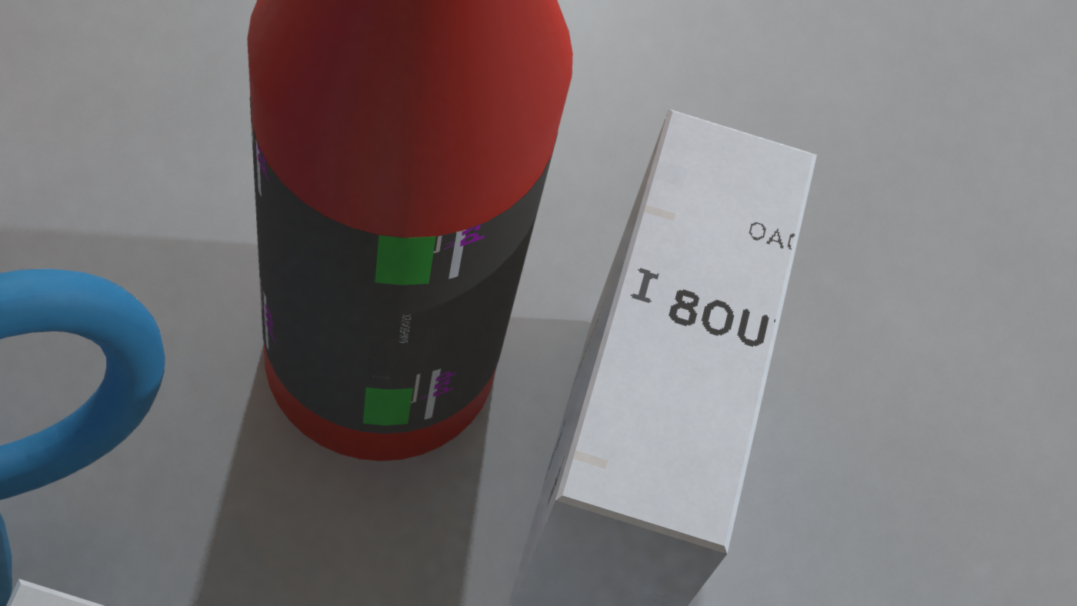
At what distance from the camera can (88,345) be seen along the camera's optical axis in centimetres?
32.3

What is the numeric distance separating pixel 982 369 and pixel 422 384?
13.8 cm

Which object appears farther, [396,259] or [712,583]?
[712,583]

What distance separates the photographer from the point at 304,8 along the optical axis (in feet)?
0.702

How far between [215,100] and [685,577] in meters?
0.174

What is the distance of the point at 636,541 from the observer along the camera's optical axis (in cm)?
23.8

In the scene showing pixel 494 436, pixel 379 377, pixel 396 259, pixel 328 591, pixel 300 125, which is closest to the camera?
pixel 300 125

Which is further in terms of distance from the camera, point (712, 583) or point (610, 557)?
point (712, 583)

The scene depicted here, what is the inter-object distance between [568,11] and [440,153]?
0.170 meters

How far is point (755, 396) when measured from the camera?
244 millimetres

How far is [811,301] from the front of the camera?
1.155ft

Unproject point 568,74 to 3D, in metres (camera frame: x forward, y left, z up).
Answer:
(0.235, -0.005, 0.035)

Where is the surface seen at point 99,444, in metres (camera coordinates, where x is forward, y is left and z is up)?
(0.280, 0.080, -0.026)

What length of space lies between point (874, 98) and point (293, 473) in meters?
0.173

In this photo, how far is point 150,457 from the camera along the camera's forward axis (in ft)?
1.028

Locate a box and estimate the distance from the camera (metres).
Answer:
(670, 376), 0.244 metres

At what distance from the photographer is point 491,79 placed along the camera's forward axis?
216 millimetres

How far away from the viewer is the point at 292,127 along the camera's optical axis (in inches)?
8.82
